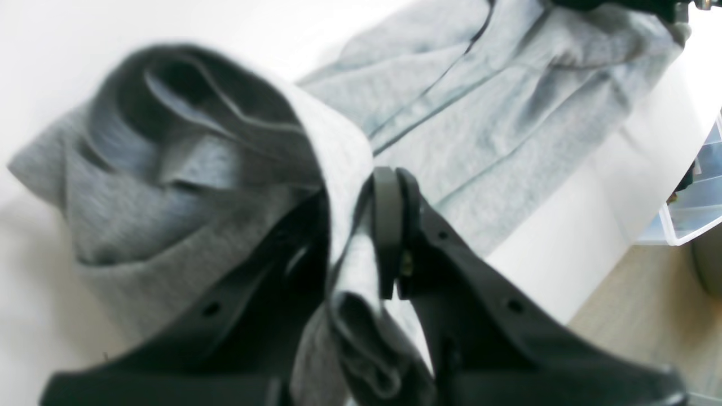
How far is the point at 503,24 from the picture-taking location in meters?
0.241

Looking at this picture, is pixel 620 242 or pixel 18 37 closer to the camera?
pixel 18 37

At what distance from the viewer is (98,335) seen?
180 millimetres

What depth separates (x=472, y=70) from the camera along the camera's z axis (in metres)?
0.232

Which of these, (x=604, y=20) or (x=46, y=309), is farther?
(x=604, y=20)

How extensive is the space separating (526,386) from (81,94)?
0.891ft

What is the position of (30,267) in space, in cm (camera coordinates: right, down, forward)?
(-20.1, 3.7, 17.9)

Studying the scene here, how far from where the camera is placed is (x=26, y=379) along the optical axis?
17.3cm

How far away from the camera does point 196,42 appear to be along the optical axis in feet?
0.671

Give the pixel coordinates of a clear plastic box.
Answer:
(694, 191)

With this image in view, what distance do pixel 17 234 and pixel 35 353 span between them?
7.1cm

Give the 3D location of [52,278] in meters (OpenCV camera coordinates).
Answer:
(-0.188, 0.043, 0.180)

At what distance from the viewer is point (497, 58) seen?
240mm

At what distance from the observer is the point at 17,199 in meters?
0.182

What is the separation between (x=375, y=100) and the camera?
0.208m

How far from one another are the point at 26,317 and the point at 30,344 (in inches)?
0.63

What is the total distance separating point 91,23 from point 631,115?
433mm
